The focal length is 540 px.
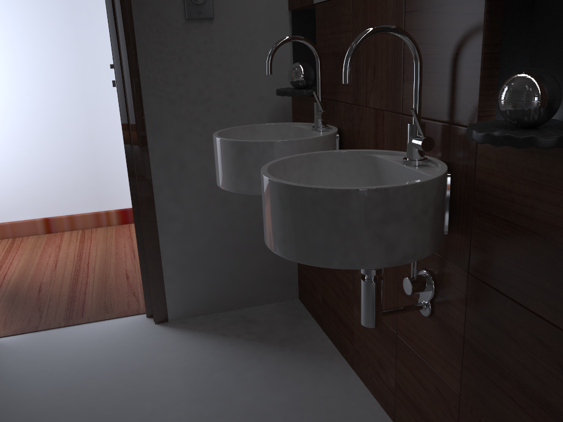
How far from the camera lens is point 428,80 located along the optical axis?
1.26 m

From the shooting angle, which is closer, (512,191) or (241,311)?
(512,191)

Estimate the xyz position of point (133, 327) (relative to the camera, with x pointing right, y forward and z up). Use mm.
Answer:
(-642, 2348, -506)

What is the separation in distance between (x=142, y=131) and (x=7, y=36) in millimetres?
1774

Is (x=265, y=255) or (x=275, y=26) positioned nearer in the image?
(x=275, y=26)

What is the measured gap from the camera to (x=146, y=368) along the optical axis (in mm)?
2030

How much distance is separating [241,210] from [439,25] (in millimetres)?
1325

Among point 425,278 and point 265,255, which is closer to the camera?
point 425,278

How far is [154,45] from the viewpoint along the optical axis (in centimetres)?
207

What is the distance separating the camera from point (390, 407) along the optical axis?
5.53ft

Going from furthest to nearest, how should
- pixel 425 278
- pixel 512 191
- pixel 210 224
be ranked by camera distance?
pixel 210 224 > pixel 425 278 > pixel 512 191

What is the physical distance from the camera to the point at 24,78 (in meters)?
3.39

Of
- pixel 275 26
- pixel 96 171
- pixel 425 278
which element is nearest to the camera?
pixel 425 278

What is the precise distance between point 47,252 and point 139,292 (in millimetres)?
961

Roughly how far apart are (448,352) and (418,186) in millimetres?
494

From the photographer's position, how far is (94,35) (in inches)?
135

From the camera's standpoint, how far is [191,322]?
2.37 m

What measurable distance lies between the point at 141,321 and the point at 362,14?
1.60m

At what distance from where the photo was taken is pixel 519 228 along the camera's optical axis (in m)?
1.02

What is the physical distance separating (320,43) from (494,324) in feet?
3.80

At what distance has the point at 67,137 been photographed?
11.6ft

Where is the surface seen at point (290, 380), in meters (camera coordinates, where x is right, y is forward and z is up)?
(0.03, 1.91, -0.60)

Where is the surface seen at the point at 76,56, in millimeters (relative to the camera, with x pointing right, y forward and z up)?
(-1294, 3438, 976)
